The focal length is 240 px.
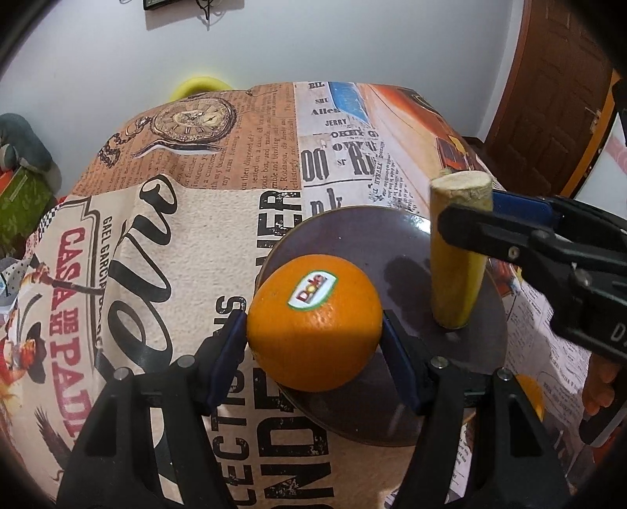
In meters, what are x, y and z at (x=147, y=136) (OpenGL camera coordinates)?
(-0.219, 0.152, -0.233)

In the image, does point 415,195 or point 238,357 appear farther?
point 415,195

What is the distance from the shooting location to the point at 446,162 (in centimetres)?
27.3

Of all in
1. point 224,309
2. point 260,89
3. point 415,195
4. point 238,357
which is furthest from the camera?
point 260,89

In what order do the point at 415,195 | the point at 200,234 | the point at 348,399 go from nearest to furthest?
1. the point at 348,399
2. the point at 200,234
3. the point at 415,195

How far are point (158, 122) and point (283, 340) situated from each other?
33.7 centimetres

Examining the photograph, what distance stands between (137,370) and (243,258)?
0.408 feet

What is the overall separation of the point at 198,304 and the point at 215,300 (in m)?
0.014

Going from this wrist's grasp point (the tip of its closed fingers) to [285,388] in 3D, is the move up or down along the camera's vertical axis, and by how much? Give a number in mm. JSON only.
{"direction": "down", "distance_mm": 38}

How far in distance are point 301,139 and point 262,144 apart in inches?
2.05

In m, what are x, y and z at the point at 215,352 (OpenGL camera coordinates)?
(-0.035, -0.035, -0.075)

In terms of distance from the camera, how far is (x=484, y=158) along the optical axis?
4.937ft

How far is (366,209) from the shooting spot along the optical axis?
0.707 feet

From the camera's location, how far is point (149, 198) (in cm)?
18.3

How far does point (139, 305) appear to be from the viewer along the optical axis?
143mm

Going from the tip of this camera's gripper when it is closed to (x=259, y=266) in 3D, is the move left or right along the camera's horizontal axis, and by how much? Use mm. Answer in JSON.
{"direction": "left", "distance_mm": 43}

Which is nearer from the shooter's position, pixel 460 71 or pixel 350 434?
pixel 350 434

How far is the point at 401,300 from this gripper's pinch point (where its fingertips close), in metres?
0.074

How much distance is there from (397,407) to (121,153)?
0.392 m

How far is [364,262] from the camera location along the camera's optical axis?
0.184 meters

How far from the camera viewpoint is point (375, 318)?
9.3cm

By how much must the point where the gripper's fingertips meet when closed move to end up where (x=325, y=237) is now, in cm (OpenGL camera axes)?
(0.9, 4.6, -5.9)

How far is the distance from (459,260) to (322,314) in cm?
7.9

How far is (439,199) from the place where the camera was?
0.099 meters

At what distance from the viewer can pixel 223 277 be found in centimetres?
17.8

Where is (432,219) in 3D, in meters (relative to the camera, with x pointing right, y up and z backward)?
(0.061, 0.017, -0.113)

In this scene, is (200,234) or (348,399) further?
(200,234)
